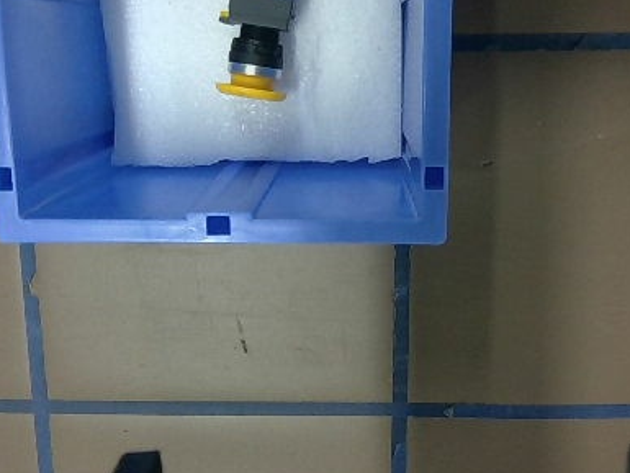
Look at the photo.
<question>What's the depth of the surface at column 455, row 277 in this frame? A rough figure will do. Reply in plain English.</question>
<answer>Roughly 0.49m.</answer>
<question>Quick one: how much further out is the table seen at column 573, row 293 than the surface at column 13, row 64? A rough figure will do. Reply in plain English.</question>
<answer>Just about 0.15m.</answer>
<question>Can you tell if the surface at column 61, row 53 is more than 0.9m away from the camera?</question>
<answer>No</answer>
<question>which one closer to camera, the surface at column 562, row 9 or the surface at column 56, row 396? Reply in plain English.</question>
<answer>The surface at column 562, row 9 is closer to the camera.</answer>
